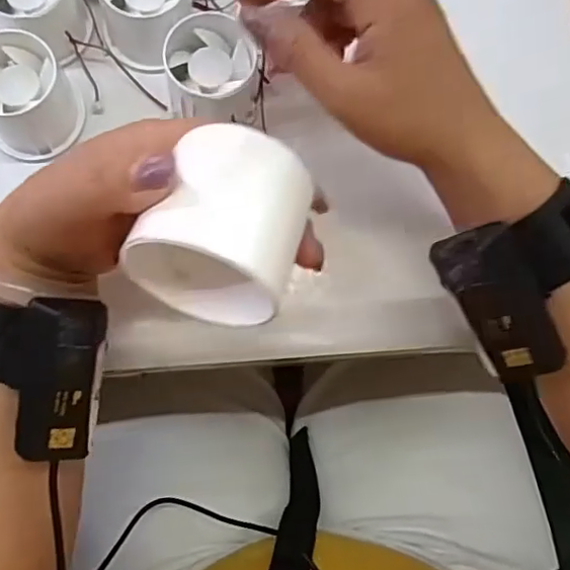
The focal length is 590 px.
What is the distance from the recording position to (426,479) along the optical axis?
47.8 cm

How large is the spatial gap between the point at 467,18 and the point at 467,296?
250 millimetres

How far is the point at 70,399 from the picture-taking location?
239mm

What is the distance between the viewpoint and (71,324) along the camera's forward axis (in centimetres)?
22.7

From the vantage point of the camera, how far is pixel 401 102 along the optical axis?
0.820 ft

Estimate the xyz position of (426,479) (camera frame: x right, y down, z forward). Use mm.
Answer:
(108, 151, 478)

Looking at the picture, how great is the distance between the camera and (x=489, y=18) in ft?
1.333

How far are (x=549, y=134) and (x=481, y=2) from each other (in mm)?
103

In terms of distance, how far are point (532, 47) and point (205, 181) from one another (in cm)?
30.2

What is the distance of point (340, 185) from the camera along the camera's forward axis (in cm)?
37.6

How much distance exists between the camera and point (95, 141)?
232mm

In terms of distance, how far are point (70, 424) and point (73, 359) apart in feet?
0.113

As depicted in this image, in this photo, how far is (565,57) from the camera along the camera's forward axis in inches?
15.27

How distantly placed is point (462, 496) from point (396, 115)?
33.1cm

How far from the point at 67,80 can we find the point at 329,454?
347mm

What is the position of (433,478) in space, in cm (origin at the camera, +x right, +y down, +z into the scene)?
(11.4, 15.1, 47.8)

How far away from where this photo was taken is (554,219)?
265 millimetres

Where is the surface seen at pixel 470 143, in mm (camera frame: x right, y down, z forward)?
(78, -61, 259)
